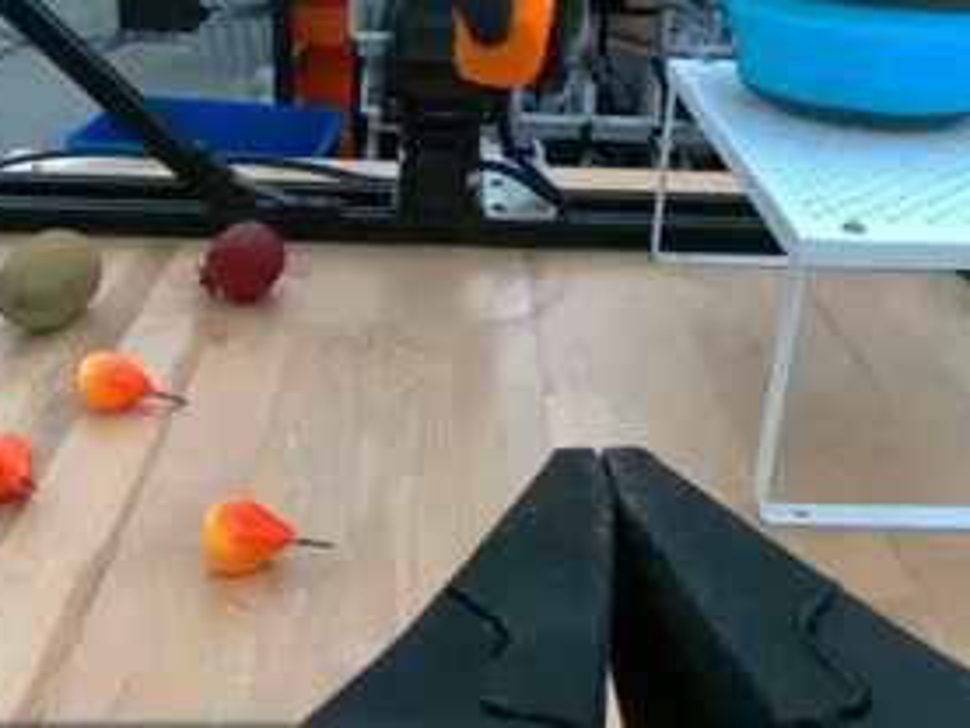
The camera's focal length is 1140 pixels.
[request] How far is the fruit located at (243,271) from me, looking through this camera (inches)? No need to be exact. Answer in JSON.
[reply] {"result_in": 27}
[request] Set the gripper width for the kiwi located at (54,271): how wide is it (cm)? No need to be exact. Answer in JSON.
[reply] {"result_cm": 6}
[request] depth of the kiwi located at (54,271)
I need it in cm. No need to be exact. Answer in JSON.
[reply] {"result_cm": 64}
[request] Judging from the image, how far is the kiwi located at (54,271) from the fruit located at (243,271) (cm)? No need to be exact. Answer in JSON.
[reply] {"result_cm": 11}
